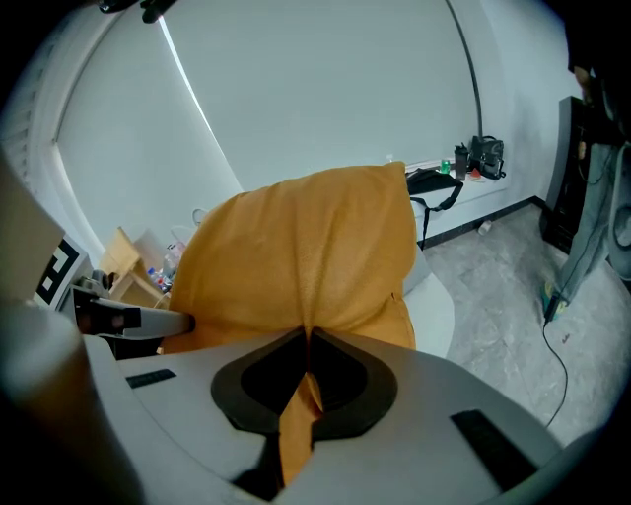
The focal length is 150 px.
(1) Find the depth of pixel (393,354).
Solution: ~2.4 in.
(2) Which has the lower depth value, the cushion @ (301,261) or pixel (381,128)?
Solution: The cushion @ (301,261).
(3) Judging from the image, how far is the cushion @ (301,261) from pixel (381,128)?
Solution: ~35.1 in.
